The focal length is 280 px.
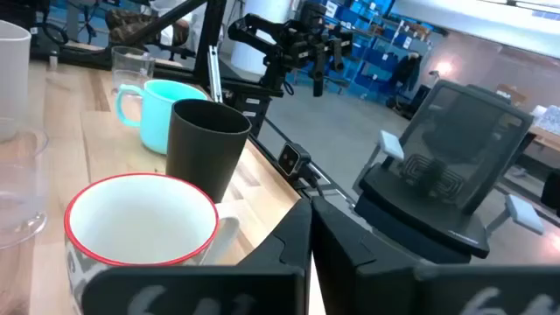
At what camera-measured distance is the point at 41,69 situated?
52.6 centimetres

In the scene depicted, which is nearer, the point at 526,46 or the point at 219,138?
the point at 219,138

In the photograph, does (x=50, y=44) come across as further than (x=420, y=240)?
No

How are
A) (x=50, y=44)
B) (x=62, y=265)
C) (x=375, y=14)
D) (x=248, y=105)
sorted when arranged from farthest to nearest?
(x=375, y=14)
(x=248, y=105)
(x=50, y=44)
(x=62, y=265)

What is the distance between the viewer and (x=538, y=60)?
3.398 metres

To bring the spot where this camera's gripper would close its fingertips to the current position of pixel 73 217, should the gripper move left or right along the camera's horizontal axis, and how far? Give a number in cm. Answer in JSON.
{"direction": "left", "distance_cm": 12.7}

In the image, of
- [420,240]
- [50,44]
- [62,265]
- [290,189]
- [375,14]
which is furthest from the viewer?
[375,14]

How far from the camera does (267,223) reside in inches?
14.59

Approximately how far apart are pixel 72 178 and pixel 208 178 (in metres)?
0.172

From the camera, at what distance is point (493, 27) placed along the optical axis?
3.530 meters

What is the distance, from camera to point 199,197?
0.201 meters

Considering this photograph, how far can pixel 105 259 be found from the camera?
0.145 meters

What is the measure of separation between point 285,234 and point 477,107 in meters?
1.492

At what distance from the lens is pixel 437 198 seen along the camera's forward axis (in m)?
1.377

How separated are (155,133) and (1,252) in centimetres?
21.5

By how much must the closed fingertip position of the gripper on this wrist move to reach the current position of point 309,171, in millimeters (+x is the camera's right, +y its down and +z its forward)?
(33, -1, 347)

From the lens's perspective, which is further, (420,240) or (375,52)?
(375,52)

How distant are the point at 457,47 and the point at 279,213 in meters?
4.396

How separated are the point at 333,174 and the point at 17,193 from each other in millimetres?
2349

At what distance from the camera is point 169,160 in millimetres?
281

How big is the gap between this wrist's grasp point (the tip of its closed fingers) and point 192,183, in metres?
0.195

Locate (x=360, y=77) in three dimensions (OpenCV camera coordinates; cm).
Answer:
(122.2, -129.1, 441.6)

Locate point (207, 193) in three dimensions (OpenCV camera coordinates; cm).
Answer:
(-7.7, 3.5, 29.0)

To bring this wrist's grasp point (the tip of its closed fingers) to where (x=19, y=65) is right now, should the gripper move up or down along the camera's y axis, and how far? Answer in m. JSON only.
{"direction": "up", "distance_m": 0.123}

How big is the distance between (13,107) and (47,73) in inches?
9.57

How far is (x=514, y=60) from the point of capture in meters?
3.511

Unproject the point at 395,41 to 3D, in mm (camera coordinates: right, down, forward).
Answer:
(1635, -1712, 4066)
